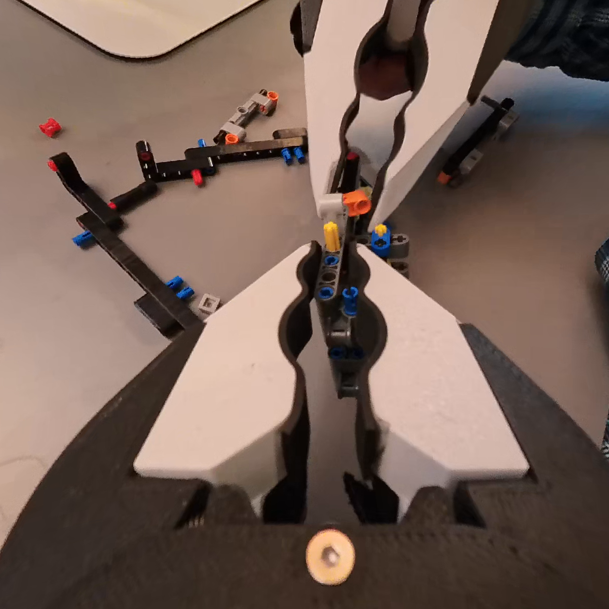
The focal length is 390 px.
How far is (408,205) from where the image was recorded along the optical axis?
242 mm

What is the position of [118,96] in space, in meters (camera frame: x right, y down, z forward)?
(-0.116, -0.133, 0.249)

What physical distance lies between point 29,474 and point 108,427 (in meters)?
0.117

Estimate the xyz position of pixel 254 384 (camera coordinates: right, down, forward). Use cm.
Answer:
(-1.0, 1.6, 8.0)

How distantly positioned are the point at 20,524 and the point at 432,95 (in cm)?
16.8

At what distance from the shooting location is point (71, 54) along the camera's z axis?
0.259m

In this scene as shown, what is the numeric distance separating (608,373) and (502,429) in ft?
0.644

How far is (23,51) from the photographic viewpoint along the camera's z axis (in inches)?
10.03

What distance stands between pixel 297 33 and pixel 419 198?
0.386 feet

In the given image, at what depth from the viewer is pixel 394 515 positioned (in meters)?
0.164

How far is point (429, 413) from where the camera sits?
71mm

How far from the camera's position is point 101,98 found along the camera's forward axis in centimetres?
24.7

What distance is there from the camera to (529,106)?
307mm

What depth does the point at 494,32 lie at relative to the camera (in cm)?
14.0

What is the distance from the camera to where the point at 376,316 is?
97 millimetres

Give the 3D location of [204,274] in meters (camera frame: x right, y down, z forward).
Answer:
(-0.050, -0.016, 0.204)
